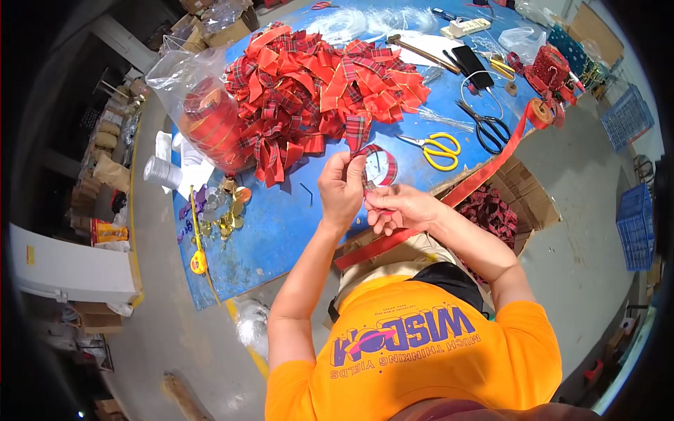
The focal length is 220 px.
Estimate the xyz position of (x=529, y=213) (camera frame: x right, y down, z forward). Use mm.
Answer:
(878, 21, 723)

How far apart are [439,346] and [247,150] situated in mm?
601

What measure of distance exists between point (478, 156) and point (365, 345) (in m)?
0.51

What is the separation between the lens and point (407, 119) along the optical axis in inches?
20.57

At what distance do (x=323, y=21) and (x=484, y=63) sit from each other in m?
0.66

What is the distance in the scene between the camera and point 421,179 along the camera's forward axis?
1.600 feet

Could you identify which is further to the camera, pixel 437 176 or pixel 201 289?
pixel 201 289

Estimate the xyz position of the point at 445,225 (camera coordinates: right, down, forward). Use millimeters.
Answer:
(172, 26, 326)

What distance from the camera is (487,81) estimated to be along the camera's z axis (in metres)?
0.47

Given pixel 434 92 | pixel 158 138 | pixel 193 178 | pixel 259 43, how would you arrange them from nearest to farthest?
pixel 259 43
pixel 434 92
pixel 193 178
pixel 158 138

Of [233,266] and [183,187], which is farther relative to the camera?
[183,187]

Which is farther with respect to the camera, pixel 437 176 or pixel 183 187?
pixel 183 187

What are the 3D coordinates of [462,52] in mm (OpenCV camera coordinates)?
(384, -495, 466)

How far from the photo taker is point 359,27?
0.62 meters

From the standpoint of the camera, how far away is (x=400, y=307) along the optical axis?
0.881ft

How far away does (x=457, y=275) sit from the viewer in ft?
1.50

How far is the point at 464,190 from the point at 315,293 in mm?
481

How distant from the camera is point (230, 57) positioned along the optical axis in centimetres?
80.9

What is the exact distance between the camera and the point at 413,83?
477 mm

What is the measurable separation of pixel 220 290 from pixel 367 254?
0.44 meters

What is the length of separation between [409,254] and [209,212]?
0.60 metres

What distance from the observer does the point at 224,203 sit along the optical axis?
1.905 feet

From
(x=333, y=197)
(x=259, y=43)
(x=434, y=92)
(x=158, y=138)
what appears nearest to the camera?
(x=333, y=197)
